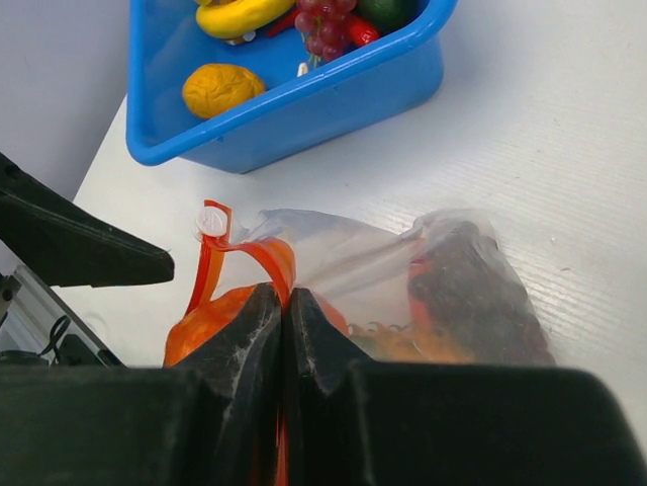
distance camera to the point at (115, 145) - 62.0 cm
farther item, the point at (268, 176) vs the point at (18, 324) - the point at (18, 324)
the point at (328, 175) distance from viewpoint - 44.2 cm
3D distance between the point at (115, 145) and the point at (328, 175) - 36.6 cm
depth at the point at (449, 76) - 40.9 cm
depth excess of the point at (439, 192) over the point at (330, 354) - 30.0 cm
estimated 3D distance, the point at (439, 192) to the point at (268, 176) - 18.6 cm
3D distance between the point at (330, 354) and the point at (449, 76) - 38.3 cm
